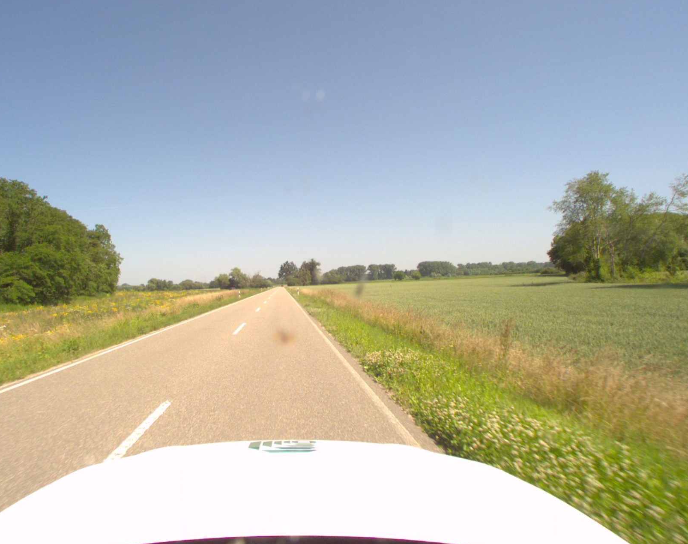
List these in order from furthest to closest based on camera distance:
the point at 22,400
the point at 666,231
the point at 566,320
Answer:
1. the point at 666,231
2. the point at 566,320
3. the point at 22,400

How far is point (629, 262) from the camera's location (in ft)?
237

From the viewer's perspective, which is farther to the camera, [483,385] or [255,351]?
[255,351]

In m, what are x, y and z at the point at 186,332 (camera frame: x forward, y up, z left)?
(13.51, -2.06, 5.48)

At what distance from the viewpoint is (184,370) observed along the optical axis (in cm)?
721

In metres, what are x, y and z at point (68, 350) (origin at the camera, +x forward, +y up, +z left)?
(8.99, -1.87, 6.68)

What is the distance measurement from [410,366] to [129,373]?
4952mm

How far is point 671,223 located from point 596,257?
10.0m

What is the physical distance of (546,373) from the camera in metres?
6.06

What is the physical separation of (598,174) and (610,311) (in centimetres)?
5515

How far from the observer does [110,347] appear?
34.2 ft

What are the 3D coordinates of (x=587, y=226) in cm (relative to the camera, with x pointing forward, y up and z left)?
(6873, 644, -3482)

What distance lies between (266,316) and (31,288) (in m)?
43.9

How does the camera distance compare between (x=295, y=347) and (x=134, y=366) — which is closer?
(x=134, y=366)

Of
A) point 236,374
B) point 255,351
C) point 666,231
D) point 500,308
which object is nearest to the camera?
point 236,374

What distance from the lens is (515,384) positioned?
21.7ft

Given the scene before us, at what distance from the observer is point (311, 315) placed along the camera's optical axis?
20.7 meters

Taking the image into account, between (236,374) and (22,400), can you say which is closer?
(22,400)

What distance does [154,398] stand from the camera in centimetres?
534

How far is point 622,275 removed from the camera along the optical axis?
65.7 meters

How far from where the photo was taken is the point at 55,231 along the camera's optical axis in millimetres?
50217

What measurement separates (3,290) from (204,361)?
2463 inches

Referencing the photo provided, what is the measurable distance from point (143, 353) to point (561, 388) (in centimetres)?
819
